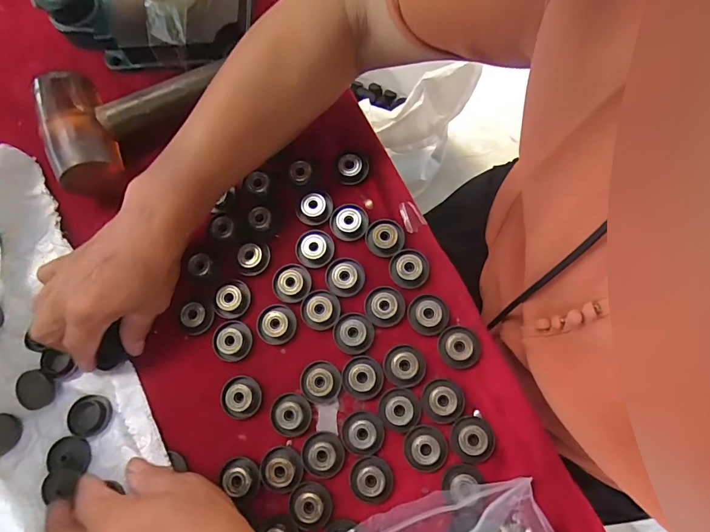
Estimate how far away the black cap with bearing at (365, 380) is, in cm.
32.1
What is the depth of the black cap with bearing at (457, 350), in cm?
32.2
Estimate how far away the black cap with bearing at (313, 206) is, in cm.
35.6
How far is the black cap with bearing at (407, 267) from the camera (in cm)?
34.0
